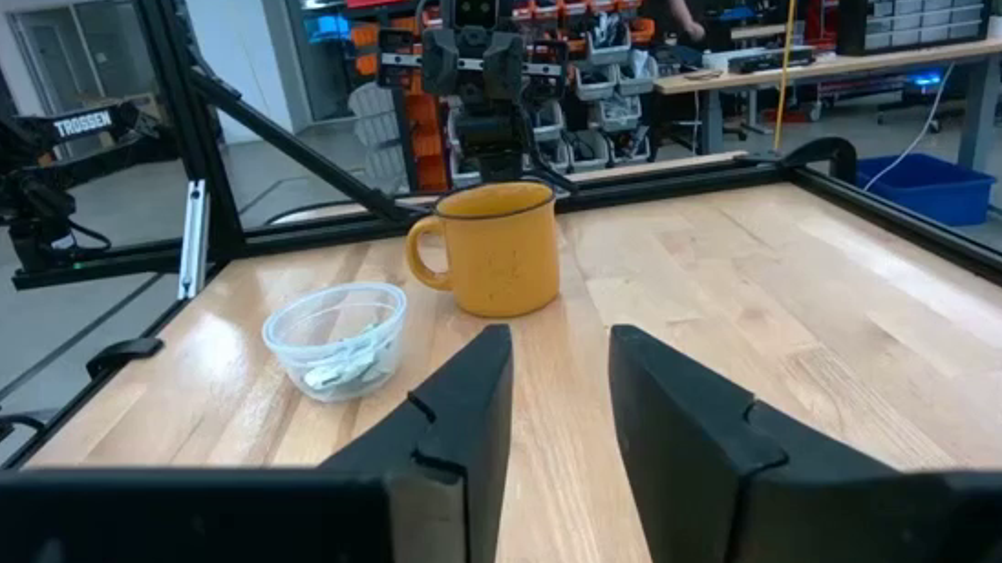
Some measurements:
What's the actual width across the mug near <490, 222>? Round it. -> 14 centimetres
